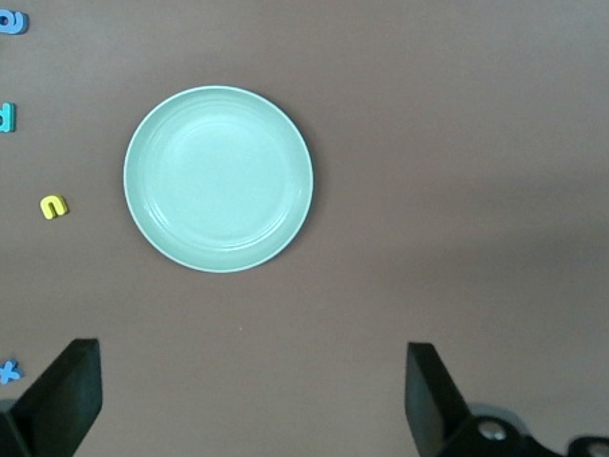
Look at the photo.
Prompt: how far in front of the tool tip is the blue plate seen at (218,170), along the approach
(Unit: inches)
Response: 15.9 in ahead.

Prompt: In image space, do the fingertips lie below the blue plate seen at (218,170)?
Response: Yes.

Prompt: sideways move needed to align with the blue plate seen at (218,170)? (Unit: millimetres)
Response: 65 mm left to line up with the blue plate seen at (218,170).

